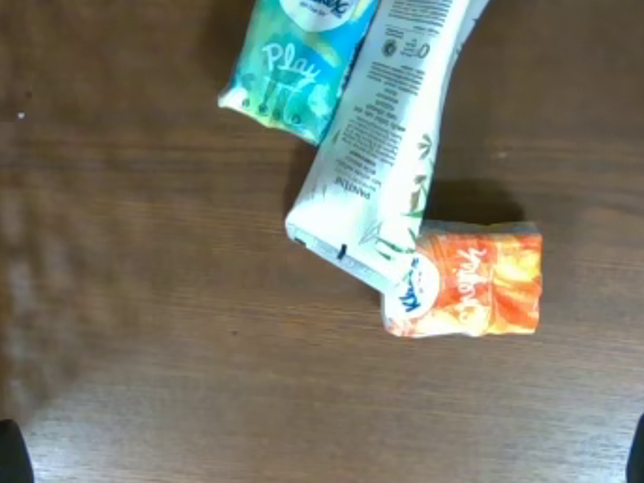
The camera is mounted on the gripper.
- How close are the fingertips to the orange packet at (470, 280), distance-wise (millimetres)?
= 206
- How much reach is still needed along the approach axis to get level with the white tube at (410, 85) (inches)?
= 7.3
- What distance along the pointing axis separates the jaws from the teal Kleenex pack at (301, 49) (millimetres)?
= 206
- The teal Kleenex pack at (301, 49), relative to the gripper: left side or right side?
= left
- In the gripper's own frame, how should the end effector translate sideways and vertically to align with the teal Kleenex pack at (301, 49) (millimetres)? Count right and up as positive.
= (-14, 28)
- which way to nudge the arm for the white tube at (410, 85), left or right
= right
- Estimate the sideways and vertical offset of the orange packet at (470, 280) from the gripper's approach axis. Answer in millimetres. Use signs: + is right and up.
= (65, -75)
